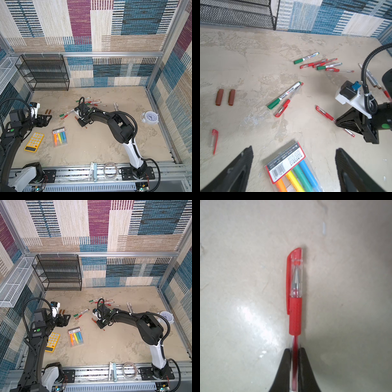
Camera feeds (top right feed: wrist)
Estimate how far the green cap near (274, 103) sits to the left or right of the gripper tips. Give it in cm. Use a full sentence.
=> The arm's lateral step to align the jaws with the green cap near (274, 103) is 5.4 centimetres to the left.
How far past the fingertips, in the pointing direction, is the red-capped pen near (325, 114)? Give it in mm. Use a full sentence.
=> Ignoring sideways offset, the red-capped pen near (325, 114) is ahead of the fingertips along the tool axis by 225 millimetres.
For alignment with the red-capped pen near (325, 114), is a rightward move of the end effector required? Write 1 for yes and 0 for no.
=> 1
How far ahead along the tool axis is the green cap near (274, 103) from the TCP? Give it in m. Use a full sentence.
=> The remaining forward travel before the fingers are even with the green cap near (274, 103) is 0.207 metres.
